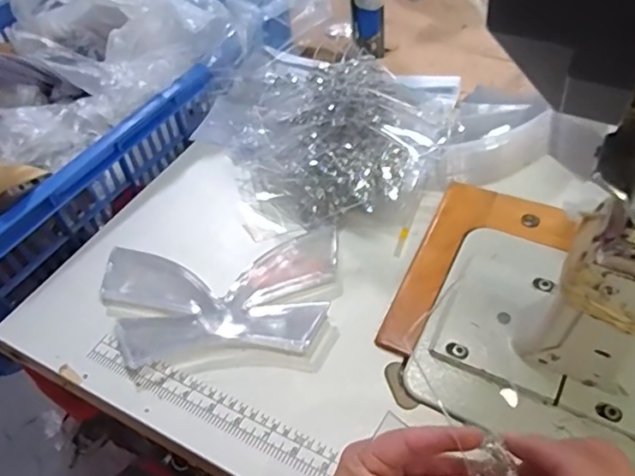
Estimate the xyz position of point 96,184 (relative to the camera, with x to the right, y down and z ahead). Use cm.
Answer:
(-24.8, -6.0, 62.4)

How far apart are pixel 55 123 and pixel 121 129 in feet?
0.33

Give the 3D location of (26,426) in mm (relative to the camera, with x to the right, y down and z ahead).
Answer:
(-657, 426, 1255)

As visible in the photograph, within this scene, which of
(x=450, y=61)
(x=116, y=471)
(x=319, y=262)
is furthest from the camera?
(x=116, y=471)

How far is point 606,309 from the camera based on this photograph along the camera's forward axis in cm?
33.2

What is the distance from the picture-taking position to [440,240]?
1.709ft

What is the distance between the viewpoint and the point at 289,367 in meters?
0.46

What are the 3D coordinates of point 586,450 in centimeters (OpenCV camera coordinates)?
(13.1, 10.4, 27.1)

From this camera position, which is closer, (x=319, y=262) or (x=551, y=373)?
(x=551, y=373)

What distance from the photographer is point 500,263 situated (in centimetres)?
49.1

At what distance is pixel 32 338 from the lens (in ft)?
1.65

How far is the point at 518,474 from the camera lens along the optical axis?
0.30 metres

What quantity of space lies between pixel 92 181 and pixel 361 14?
386 millimetres

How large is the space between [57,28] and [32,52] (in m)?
0.06

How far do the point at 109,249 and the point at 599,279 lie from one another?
1.431ft

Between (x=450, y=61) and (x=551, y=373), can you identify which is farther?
(x=450, y=61)

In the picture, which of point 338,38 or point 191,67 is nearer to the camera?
point 191,67

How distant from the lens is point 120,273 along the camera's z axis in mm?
533

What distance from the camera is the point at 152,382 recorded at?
46.3 centimetres

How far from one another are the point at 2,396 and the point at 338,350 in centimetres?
114.8

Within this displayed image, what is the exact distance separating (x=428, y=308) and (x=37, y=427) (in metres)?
1.12

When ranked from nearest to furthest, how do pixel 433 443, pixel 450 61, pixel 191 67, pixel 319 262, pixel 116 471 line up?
pixel 433 443, pixel 319 262, pixel 191 67, pixel 450 61, pixel 116 471

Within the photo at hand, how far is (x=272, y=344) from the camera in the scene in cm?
47.6
